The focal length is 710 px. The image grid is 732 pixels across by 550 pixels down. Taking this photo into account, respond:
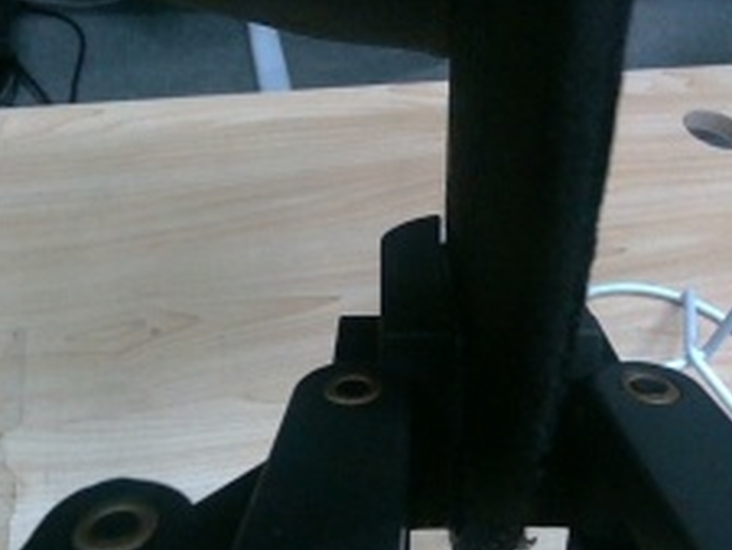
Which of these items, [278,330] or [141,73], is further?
[141,73]

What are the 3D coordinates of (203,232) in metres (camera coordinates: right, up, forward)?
(-0.090, 0.024, 0.395)

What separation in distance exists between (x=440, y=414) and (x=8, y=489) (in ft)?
0.878

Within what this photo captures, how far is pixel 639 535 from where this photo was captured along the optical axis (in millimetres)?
64

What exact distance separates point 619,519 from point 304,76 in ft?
5.198

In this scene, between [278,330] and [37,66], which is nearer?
[278,330]

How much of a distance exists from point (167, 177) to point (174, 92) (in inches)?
45.77

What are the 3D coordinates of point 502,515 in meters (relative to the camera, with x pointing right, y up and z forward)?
(0.015, -0.026, 0.077)

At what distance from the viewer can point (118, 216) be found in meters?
0.398

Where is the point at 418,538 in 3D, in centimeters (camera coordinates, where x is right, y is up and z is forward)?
(2.1, -10.7, 28.8)

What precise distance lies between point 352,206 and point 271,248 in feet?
0.193

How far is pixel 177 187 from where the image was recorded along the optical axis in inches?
16.50

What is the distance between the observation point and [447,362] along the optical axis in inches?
3.10

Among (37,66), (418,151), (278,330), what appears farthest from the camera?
(37,66)

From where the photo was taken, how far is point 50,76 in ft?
4.940

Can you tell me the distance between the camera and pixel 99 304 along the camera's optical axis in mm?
355

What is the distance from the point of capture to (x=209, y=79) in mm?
1546

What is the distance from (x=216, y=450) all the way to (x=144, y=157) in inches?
8.16

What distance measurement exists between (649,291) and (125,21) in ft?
5.276

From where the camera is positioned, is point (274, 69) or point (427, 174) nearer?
point (427, 174)

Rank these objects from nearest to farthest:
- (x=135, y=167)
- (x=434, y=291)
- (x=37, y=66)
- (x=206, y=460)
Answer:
1. (x=434, y=291)
2. (x=206, y=460)
3. (x=135, y=167)
4. (x=37, y=66)

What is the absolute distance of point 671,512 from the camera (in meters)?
0.058

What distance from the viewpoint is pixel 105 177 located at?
420mm
